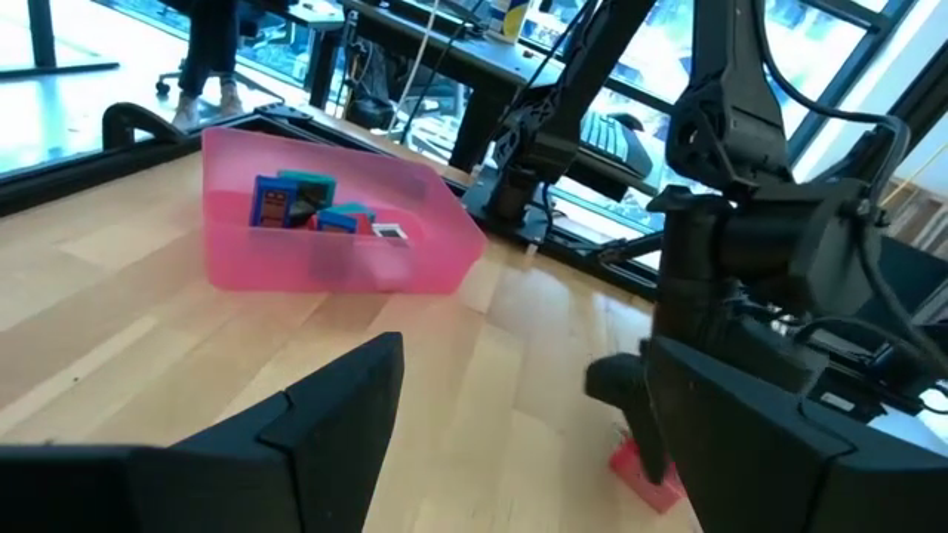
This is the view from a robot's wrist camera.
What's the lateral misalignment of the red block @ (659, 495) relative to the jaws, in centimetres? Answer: 13 cm to the right
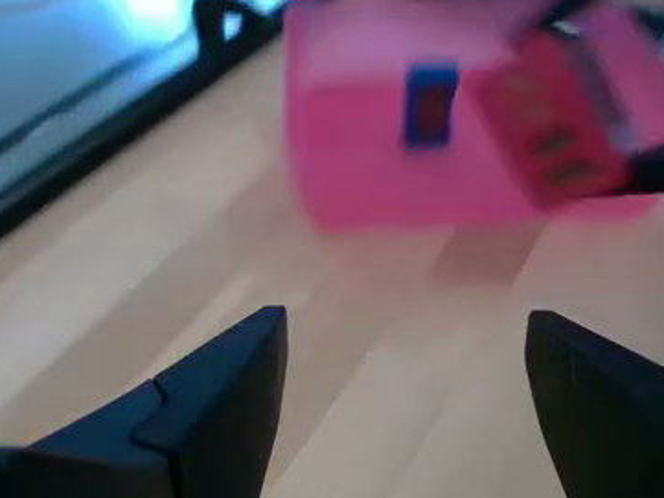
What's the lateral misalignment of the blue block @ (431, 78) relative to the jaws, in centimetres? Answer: 4 cm to the right
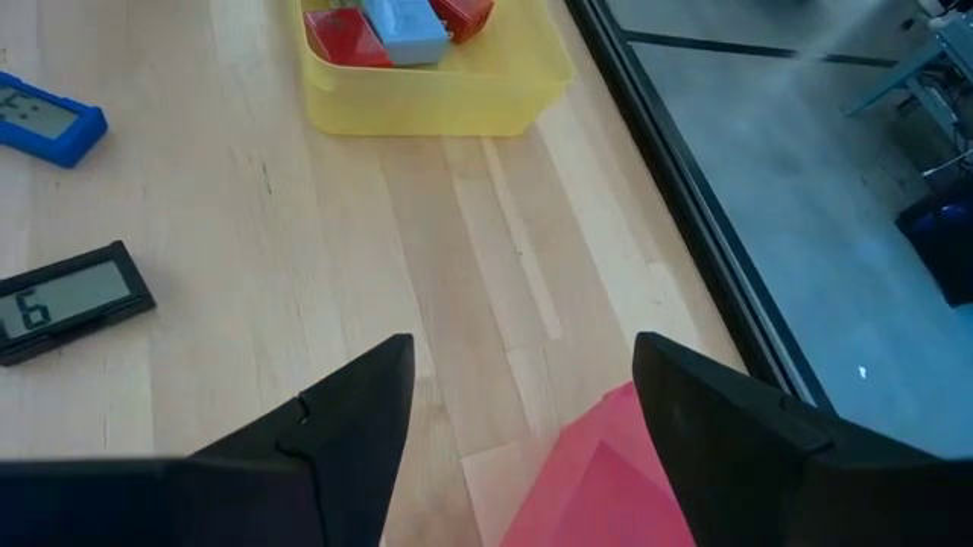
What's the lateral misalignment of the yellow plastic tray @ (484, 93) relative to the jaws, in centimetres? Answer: 1 cm to the left
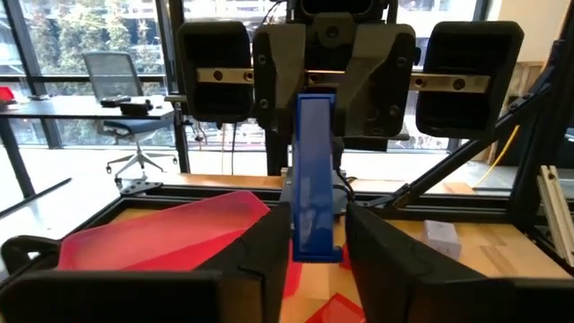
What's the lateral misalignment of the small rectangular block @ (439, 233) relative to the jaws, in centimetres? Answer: 21 cm to the right
